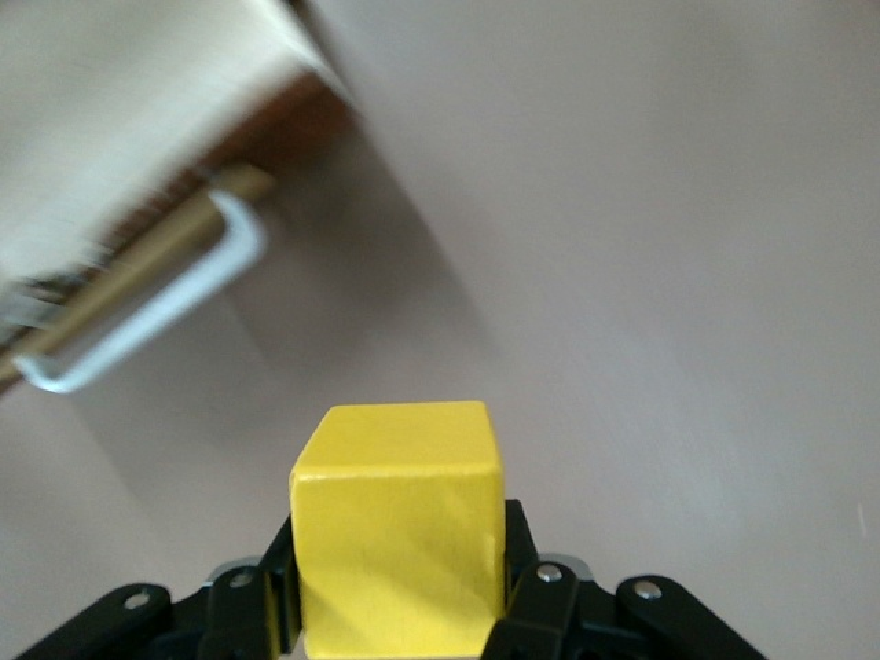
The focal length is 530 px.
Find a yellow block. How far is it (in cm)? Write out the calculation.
Location: (399, 484)
Edges: (294, 534), (503, 528)
Span in pixels = sqrt((503 - 294)^2 + (534 - 528)^2) = 209 px
Physical span ≈ 4.9 cm
Distance = focal length * physical span / span in pixels = 530 * 4.9 / 209 = 12.4 cm
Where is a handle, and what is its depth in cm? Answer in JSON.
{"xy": [239, 248], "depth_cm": 29.3}
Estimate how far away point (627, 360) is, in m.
0.408
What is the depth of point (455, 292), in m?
0.421
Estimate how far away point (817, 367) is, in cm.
39.0
